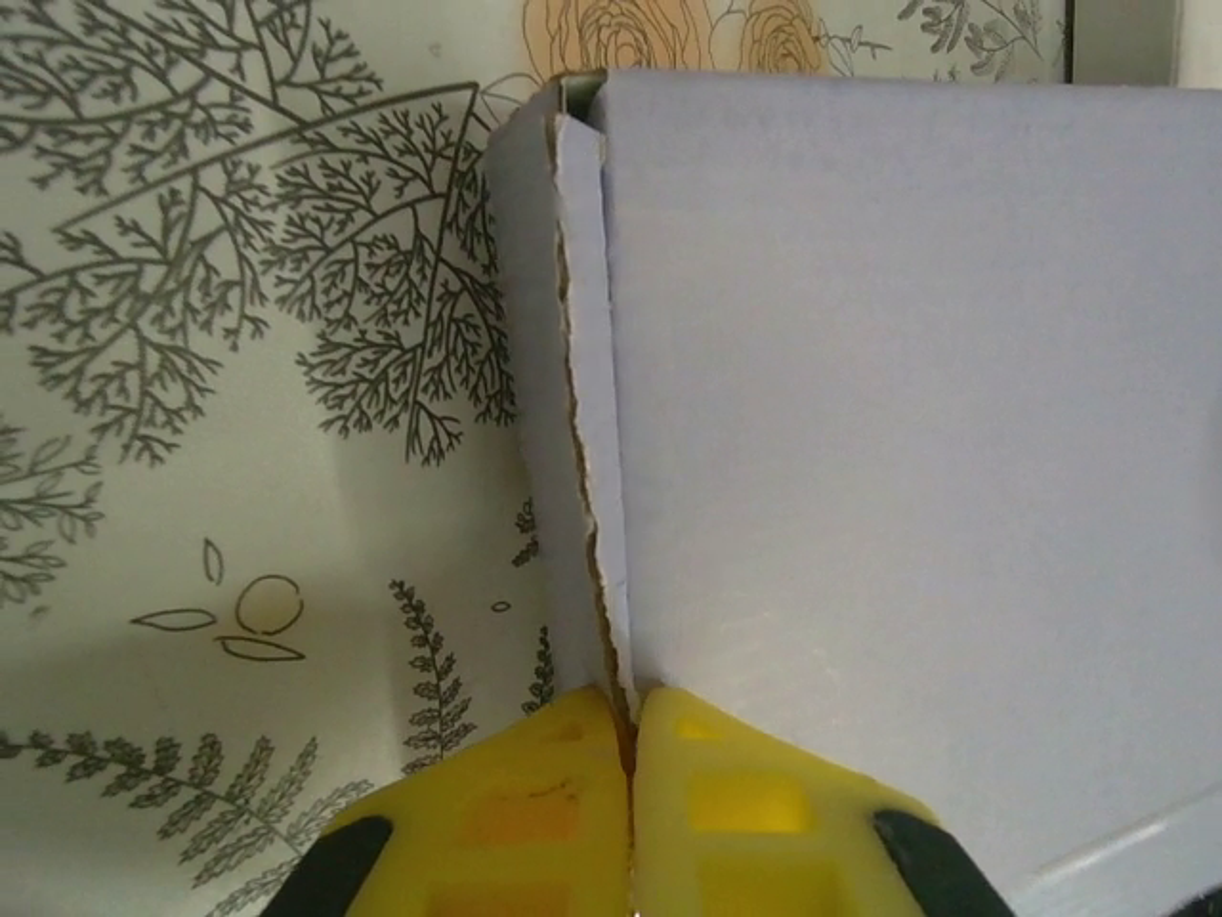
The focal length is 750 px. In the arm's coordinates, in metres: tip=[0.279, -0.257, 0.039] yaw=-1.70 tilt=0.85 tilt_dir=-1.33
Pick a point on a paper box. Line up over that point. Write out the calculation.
Paper box: pixel (881, 491)
Where the gripper would land: (505, 670)
Gap right in the image ~ 0.048 m
Gap up in the image ~ 0.024 m
Image right, in the arm's axes = (cos(yaw), sin(yaw)) = (cos(-1.70), sin(-1.70)) = (-0.129, -0.992)
Image up, in the arm's axes = (-sin(yaw), cos(yaw)) = (0.992, -0.129)
Move = gap right * image right + gap up * image up = 0.048 * (-0.129, -0.992) + 0.024 * (0.992, -0.129) = (0.018, -0.051) m
Goal = tip + move = (0.279, -0.257) + (0.018, -0.051) = (0.297, -0.308) m
Length of the move = sqrt(0.018**2 + (-0.051)**2) = 0.054 m
Already lined up (within 0.02 m)? 0.054 >= 0.02, so no
